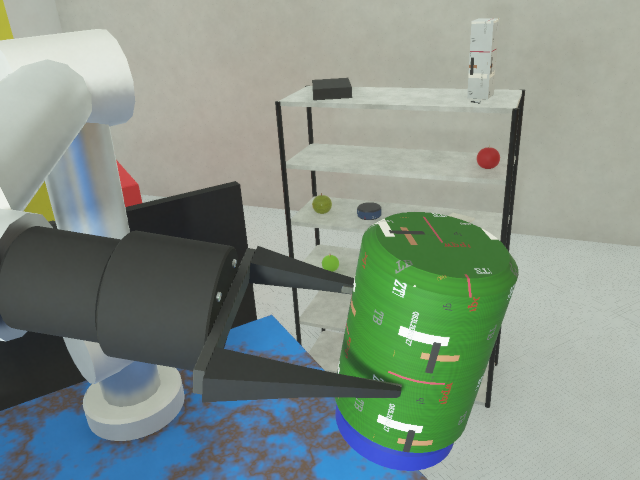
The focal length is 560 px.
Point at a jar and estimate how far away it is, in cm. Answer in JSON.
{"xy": [421, 334], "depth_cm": 26.3}
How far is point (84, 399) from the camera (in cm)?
72.5
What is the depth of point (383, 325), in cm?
27.1
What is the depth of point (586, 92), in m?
2.793
